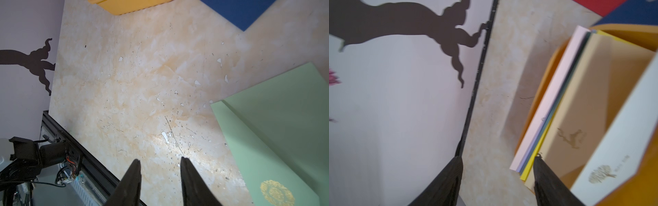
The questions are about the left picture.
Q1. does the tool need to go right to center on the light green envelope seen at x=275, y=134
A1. yes

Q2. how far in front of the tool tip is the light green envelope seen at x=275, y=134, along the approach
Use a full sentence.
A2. The fingertips would come level with the light green envelope seen at x=275, y=134 after a forward move of 43 millimetres.

